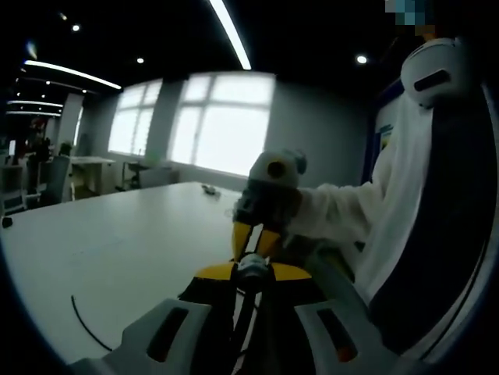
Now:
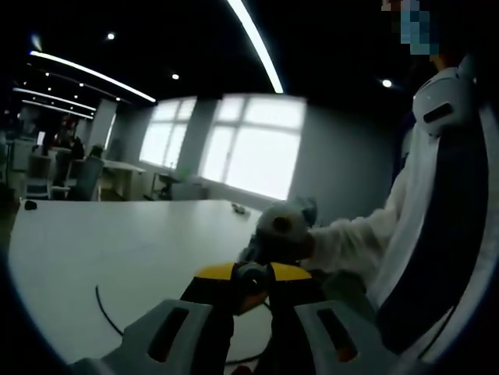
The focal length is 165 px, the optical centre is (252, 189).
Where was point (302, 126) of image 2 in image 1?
[270, 101]
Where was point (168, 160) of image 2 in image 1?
[137, 147]
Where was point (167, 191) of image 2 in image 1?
[137, 179]
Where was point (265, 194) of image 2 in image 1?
[236, 172]
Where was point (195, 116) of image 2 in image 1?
[161, 99]
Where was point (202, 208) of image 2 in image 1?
[173, 193]
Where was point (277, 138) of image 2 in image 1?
[245, 115]
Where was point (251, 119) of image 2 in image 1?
[218, 97]
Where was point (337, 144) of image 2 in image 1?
[308, 118]
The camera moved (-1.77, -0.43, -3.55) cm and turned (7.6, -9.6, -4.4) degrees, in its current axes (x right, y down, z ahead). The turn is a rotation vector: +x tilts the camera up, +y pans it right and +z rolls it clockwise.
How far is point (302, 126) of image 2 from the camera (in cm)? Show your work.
In image 1: (270, 101)
Lens distortion: too large to triangulate
Depth: about 241.8 cm
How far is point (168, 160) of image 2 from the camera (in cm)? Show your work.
In image 1: (137, 147)
Lens distortion: too large to triangulate
Depth: about 330.8 cm
